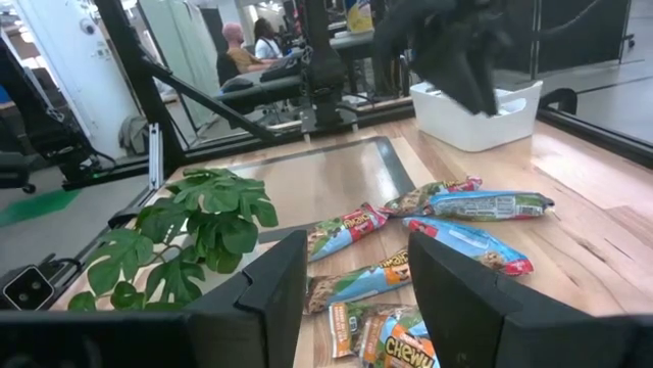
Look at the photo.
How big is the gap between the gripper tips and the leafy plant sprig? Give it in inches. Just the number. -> 6.5
